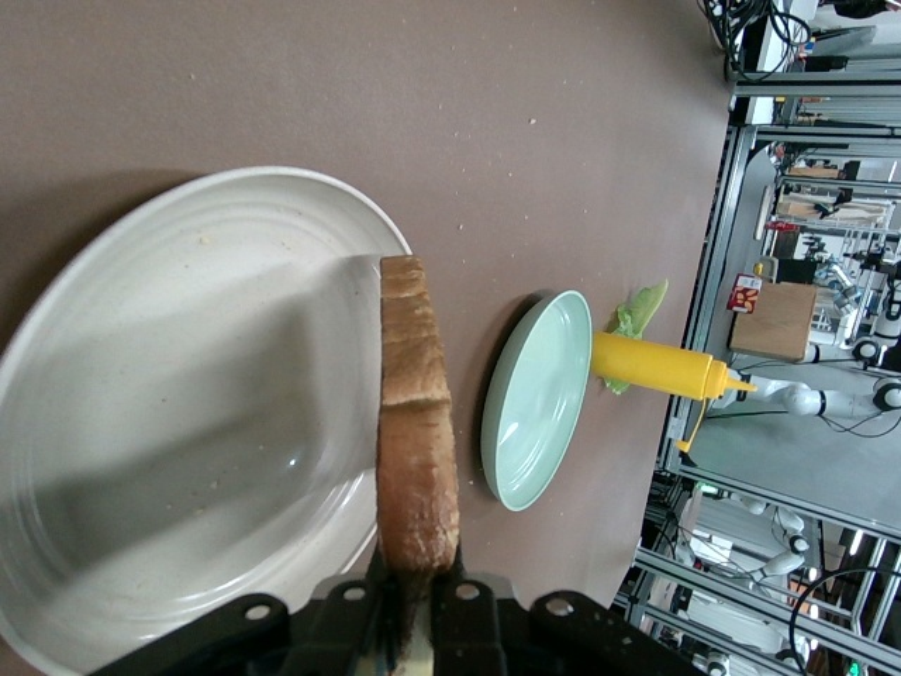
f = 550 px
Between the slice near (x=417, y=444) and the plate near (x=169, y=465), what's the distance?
Approx. 12.0 cm.
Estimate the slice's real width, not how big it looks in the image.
Approx. 1.7 cm.
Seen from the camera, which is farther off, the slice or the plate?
The plate.
